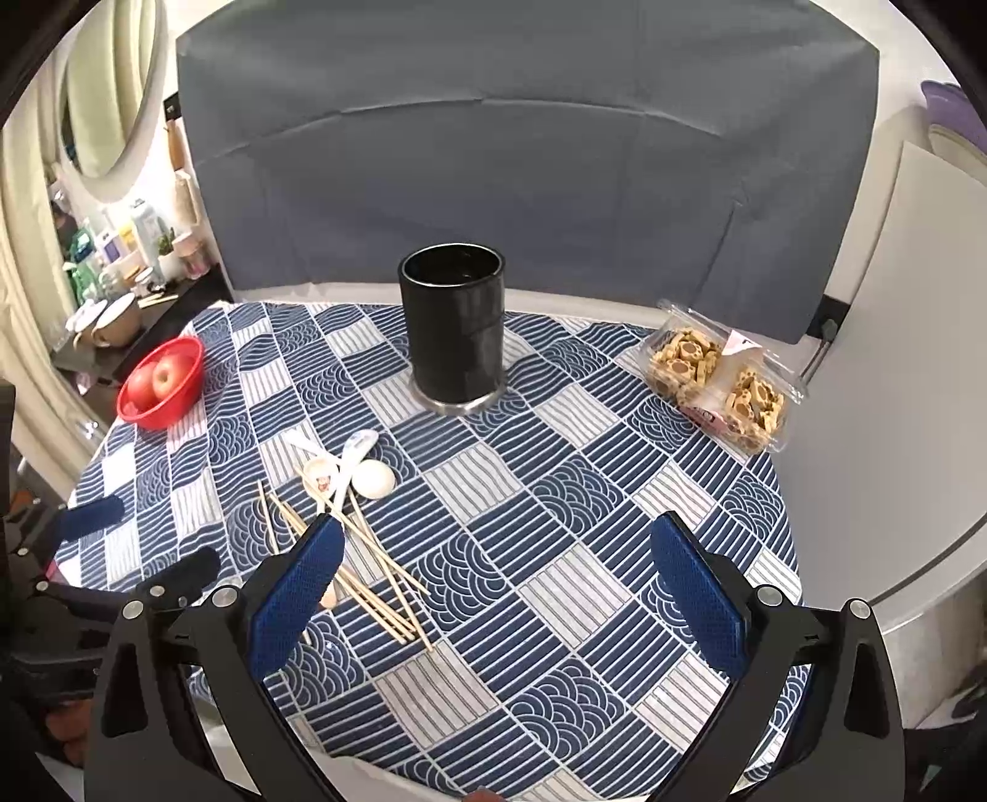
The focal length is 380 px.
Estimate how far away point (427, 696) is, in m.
0.235
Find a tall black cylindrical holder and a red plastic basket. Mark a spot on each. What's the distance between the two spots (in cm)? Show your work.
Tall black cylindrical holder: at (450, 310), depth: about 33.6 cm
Red plastic basket: at (169, 410), depth: about 38.5 cm
Offset across the image: about 41.7 cm
Depth offset = 38.5 - 33.6 = 4.9 cm
Distance = sqrt(offset across the image^2 + depth offset^2) = sqrt(41.7^2 + 4.9^2) = 42.0 cm
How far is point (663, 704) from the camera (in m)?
0.221
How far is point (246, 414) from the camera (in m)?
0.429
